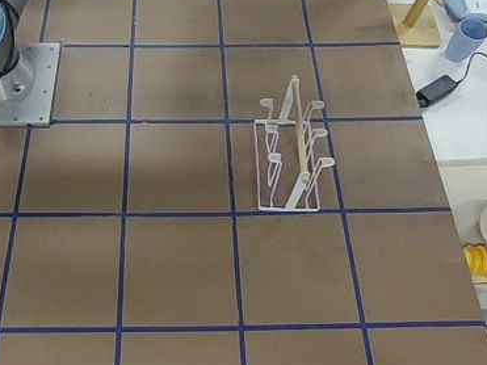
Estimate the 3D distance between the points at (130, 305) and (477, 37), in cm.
114.5
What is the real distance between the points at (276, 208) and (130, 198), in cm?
32.2
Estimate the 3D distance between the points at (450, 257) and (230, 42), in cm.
72.5
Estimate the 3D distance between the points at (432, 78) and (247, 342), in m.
0.90
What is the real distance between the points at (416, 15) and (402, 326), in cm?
89.6
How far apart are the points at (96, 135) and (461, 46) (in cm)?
100.0
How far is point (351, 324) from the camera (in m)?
0.94
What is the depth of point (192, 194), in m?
1.08
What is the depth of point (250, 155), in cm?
113.0
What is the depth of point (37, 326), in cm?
95.0
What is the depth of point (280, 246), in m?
1.02
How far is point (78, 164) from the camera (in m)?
1.12
